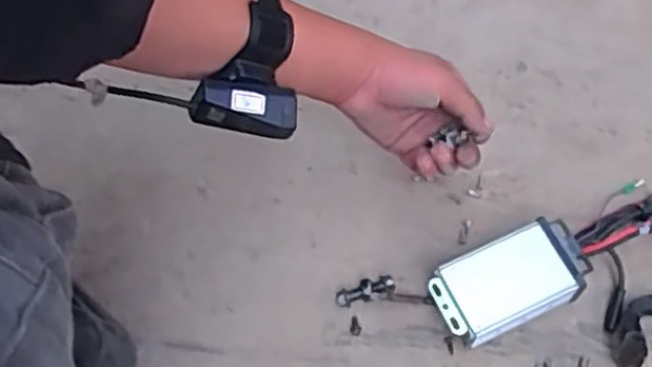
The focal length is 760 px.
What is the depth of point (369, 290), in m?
0.643
